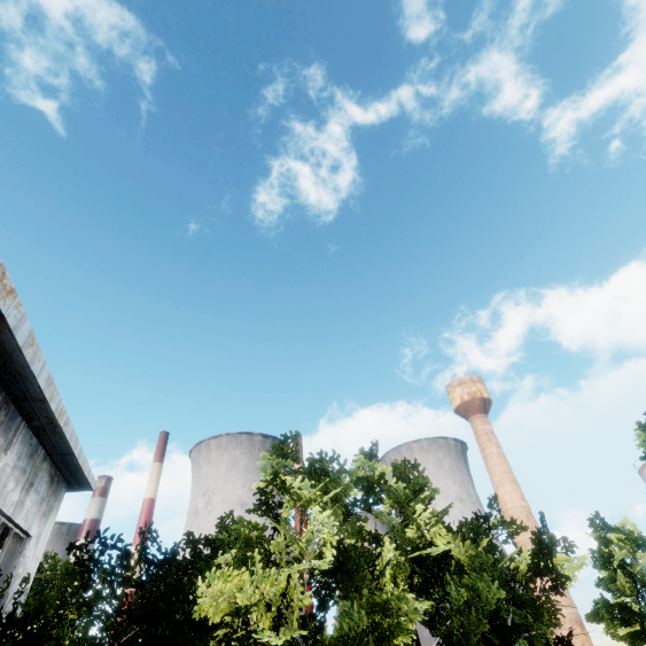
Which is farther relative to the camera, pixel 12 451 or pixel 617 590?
pixel 617 590

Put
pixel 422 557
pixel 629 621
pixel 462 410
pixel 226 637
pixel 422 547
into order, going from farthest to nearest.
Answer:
pixel 462 410
pixel 629 621
pixel 422 547
pixel 422 557
pixel 226 637

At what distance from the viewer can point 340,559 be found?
11050 millimetres

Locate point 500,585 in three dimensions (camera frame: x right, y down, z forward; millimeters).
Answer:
(8603, 12615, 18206)

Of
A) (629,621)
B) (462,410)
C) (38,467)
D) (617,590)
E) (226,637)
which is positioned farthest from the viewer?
(462,410)

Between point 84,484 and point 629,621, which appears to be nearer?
point 84,484

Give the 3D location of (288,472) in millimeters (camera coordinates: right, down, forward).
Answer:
(-1159, 5134, 12973)

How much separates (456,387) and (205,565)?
2678 inches

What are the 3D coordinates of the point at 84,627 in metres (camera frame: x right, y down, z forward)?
(-5.60, 7.14, 9.09)

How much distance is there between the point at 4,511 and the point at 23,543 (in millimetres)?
2317

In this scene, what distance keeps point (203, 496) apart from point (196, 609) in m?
79.1

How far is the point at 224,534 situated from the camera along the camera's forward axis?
2241 centimetres

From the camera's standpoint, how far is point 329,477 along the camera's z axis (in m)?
12.5

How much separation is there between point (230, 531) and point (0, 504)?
48.0ft

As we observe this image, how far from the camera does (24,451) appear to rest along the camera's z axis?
1034cm

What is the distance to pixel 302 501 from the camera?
1101cm

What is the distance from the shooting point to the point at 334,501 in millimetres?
12171

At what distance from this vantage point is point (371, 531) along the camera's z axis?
14.6 m

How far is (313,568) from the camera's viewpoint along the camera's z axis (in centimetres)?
1067

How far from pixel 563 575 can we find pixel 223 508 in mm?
70962

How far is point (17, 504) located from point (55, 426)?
7.01ft

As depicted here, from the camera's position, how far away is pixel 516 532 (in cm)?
2058

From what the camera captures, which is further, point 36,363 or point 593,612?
point 593,612
